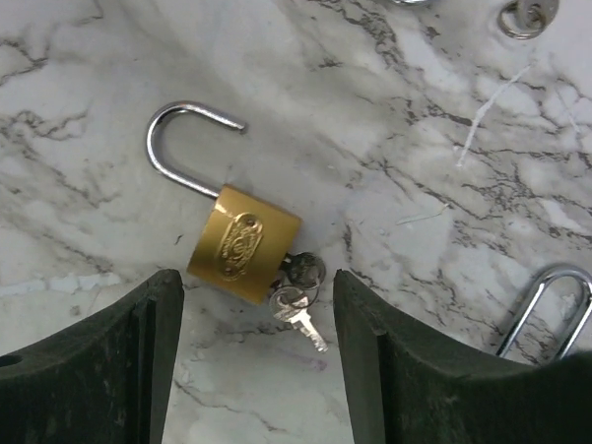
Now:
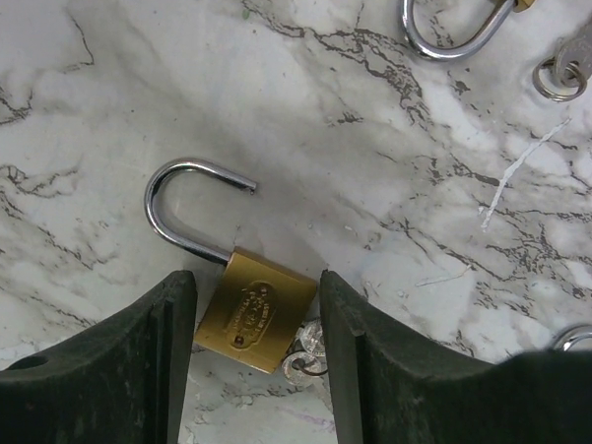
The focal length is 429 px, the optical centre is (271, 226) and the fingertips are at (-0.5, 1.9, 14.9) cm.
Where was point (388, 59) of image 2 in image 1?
[363, 8]
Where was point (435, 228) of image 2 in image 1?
[413, 167]
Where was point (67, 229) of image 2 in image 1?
[76, 170]
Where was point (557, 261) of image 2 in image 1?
[531, 200]
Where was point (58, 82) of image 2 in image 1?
[72, 34]
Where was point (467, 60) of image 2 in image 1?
[435, 5]
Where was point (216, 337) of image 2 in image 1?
[206, 267]
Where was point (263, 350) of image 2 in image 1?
[251, 280]
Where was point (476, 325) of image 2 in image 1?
[456, 264]
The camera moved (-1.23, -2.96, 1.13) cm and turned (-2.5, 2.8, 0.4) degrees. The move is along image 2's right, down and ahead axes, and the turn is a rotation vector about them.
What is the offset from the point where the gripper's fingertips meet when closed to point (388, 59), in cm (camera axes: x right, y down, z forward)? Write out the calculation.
In image 1: (363, 8)
Lens distortion: small
Corrected for the turn = (363, 8) rotated by (2.5, -2.8, -0.4) degrees = (342, -15)
Parallax in y = -15 − 59 = -74 px
Pixels from centre = -15 − 226 = -241 px
Depth = (focal length × move down − pixels from centre × move ahead) / parallax = (429 × (-2.96) − (-241) × 1.13) / (-74) = (-1269.84 − (-272.33)) / (-74) = -997.51 / (-74) = 13.5 cm
Right of the camera = (x − centre x) × depth / focal length = (388 − 271) × 13.5 / 429 = 3.7 cm
Down from the camera = (y − centre y) × depth / focal length = (59 − 226) × 13.5 / 429 = -5.3 cm
Offset = (right, down, depth) − fingertips = (3.7, -5.3, 13.5) − (-0.5, 1.9, 14.9) = (4.2, -7.2, -1.4) cm
Is that point where the fingertips would close? no
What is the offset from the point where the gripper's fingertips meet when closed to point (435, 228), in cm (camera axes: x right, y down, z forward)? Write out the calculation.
In image 1: (413, 167)
Lens distortion: small
Corrected for the turn = (413, 167) rotated by (2.5, -2.8, -0.4) degrees = (391, 148)
Parallax in y = 148 − 228 = -80 px
Pixels from centre = 148 − 226 = -78 px
Depth = (focal length × move down − pixels from centre × move ahead) / parallax = (429 × (-2.96) − (-78) × 1.13) / (-80) = (-1269.84 − (-88.14)) / (-80) = -1181.7 / (-80) = 14.8 cm
Right of the camera = (x − centre x) × depth / focal length = (435 − 271) × 14.8 / 429 = 5.7 cm
Down from the camera = (y − centre y) × depth / focal length = (228 − 226) × 14.8 / 429 = 0.1 cm
Offset = (right, down, depth) − fingertips = (5.7, 0.1, 14.8) − (-0.5, 1.9, 14.9) = (6.2, -1.8, -0.1) cm
Is that point where the fingertips would close? no
